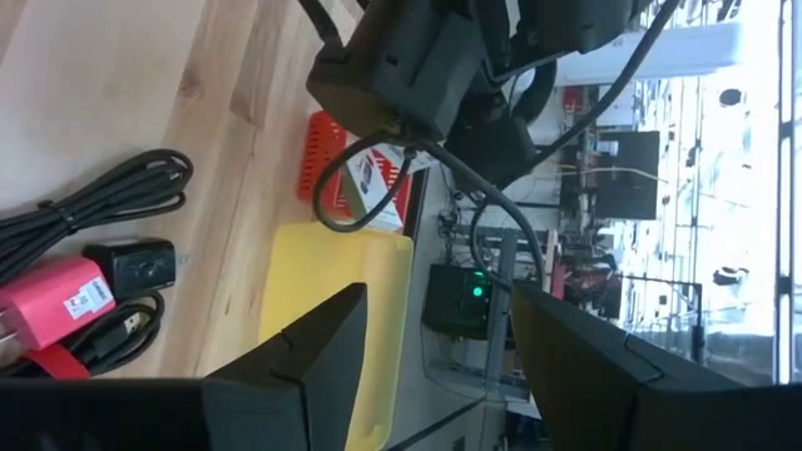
tcp to the red strap along the approach axis, how far
I need it in centimeters. -> 7.9
How far is the red strap laterally from where the fingertips are, in centimeters? -> left: 19.6
